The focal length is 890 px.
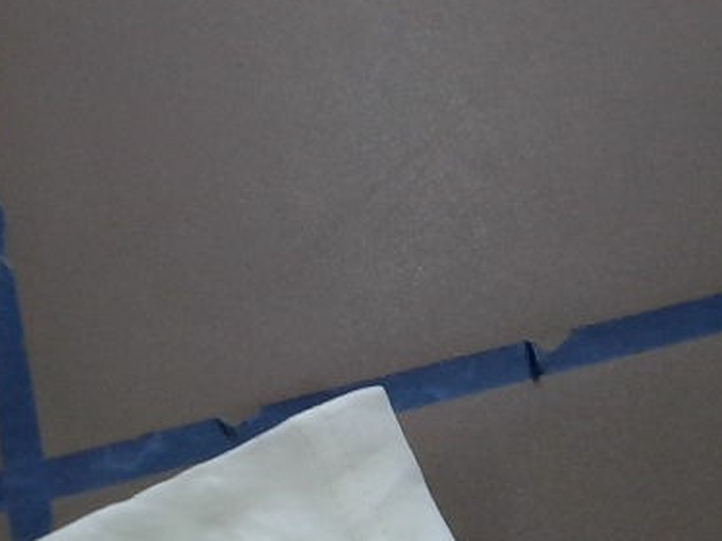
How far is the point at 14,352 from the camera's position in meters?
0.215

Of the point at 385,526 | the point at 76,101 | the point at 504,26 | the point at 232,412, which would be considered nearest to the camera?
the point at 385,526

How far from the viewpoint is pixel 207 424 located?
20.9cm

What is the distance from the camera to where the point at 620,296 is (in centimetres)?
23.3

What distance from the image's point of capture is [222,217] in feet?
0.776

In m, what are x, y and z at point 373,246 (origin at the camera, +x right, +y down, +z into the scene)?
(0.003, -0.006, 0.235)

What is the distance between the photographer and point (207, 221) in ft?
0.774

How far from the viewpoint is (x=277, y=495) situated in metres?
0.190

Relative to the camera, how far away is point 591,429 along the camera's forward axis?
8.48 inches

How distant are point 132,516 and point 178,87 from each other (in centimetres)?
12.7

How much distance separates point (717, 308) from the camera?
9.17 inches

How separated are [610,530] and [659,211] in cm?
8.8

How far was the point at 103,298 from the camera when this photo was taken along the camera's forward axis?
0.733 ft

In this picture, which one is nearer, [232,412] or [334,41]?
[232,412]

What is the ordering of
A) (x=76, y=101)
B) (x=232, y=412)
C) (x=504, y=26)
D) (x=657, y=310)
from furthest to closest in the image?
(x=504, y=26)
(x=76, y=101)
(x=657, y=310)
(x=232, y=412)

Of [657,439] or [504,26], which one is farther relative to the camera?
[504,26]

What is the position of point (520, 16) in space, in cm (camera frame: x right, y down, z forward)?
(4.7, -7.5, 27.5)

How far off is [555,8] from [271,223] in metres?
0.111

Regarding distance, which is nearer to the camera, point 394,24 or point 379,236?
point 379,236

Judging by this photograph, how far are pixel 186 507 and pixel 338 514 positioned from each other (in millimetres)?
33

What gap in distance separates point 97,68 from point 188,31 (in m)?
0.029

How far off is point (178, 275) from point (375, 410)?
0.219ft

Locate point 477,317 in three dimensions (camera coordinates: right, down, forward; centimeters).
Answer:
(2.9, 1.2, 22.7)
